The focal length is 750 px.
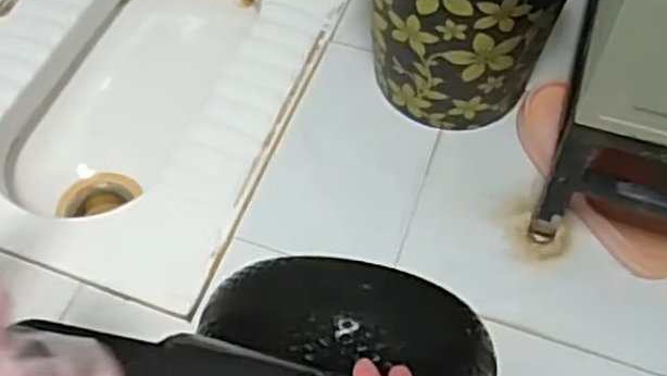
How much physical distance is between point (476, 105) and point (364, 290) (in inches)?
13.01

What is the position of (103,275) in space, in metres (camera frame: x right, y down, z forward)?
(-0.241, 0.089, 0.818)

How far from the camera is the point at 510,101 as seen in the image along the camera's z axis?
0.854 metres

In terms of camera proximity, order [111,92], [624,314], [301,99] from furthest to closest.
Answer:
1. [111,92]
2. [301,99]
3. [624,314]

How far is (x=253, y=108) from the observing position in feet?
3.062

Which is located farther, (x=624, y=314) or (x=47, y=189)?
(x=47, y=189)

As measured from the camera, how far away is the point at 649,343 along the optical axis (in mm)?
765

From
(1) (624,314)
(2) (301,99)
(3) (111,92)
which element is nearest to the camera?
(1) (624,314)

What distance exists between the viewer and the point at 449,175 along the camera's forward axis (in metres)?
0.849

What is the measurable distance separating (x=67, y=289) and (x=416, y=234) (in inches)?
14.55

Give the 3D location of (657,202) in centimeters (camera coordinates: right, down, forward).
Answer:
(28.9, 1.2, 67.0)

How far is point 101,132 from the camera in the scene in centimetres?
102.6

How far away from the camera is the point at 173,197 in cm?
88.1

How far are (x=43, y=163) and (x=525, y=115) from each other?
0.610 meters

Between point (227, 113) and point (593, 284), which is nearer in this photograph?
point (593, 284)

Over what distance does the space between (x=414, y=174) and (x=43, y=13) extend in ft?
1.748

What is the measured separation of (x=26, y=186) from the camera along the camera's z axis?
3.166 feet

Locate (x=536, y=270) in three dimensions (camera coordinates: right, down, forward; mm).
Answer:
(214, 84, 804)

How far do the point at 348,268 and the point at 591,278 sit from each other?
0.338 meters

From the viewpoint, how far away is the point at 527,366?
0.683 m

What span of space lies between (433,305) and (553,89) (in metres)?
0.374

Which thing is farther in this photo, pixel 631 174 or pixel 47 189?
pixel 47 189

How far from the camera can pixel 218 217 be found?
0.847 meters
